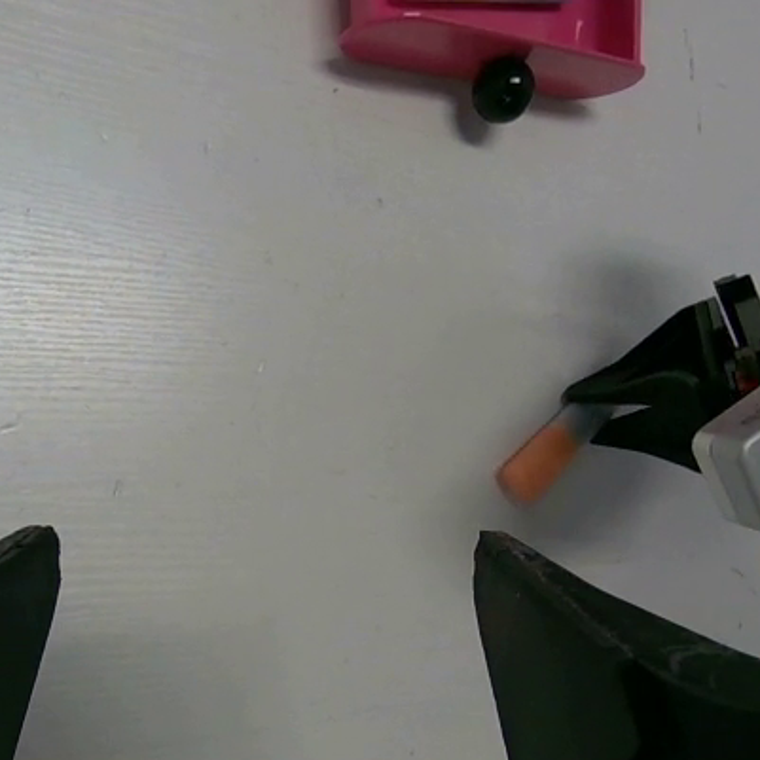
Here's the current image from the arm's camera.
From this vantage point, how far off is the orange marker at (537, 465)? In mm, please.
Around 394 mm
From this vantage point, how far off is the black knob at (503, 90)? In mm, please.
Around 359 mm
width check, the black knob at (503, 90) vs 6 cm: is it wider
No
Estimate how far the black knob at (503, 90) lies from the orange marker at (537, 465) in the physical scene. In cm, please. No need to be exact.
Around 19 cm
